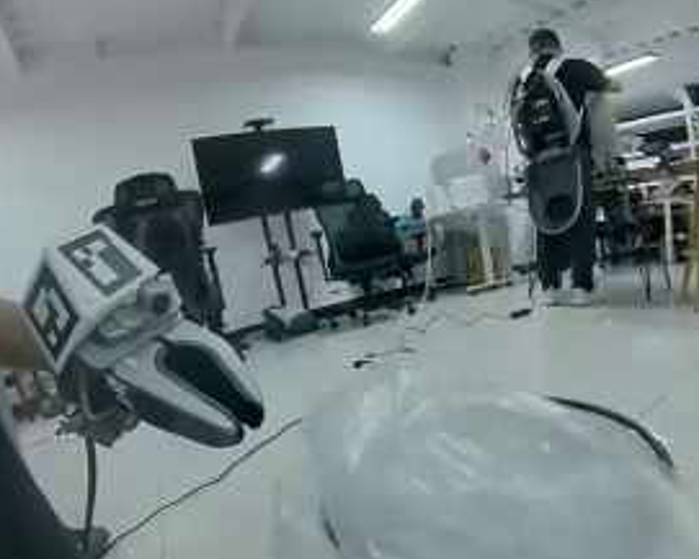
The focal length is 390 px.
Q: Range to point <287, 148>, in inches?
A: About 135.7 in from the camera.
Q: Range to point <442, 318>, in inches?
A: About 96.6 in from the camera.
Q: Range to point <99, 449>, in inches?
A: About 53.1 in from the camera.
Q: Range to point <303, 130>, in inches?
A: About 138.2 in from the camera.
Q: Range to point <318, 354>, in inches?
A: About 85.1 in from the camera.
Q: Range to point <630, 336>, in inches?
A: About 49.0 in from the camera.
